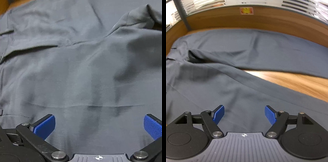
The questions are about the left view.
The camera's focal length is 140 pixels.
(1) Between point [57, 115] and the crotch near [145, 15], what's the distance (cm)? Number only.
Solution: 19.7
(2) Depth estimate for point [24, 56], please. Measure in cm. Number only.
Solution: 23.5
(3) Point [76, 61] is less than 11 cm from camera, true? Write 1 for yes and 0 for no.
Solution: 0
